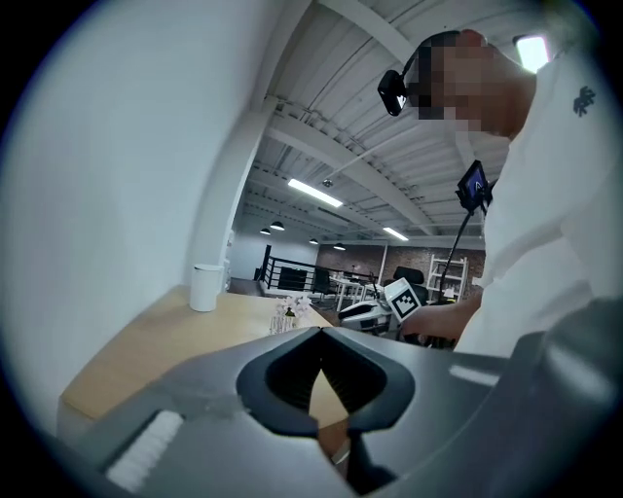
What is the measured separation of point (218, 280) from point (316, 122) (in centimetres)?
228.8

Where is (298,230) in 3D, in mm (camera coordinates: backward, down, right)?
(-4515, -642, -474)

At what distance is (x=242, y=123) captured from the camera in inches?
46.36

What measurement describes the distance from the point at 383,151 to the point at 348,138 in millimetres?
593

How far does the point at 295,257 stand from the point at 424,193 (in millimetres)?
3795

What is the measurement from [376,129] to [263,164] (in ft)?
7.711

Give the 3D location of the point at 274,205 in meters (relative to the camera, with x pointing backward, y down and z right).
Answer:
(-4.193, -1.340, -1.148)

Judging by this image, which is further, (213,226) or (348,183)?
(348,183)

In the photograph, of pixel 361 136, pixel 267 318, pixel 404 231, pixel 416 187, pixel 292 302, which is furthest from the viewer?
pixel 404 231

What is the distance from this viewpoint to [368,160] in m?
2.296

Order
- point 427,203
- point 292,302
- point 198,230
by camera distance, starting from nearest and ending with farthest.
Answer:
point 292,302 → point 198,230 → point 427,203

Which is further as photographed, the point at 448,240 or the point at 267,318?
the point at 448,240

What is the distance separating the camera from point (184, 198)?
690 millimetres

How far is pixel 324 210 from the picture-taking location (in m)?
4.306

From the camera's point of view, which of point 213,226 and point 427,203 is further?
point 427,203

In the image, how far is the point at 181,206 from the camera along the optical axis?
2.233ft

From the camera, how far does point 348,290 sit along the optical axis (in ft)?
13.618

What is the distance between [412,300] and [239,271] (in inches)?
172.42

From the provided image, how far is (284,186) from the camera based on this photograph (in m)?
3.469

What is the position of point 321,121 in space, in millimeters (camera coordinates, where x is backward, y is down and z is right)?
(-1665, -1817, 112)

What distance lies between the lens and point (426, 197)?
9.044 ft

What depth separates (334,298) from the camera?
375.6 centimetres

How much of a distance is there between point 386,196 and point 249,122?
2557 millimetres
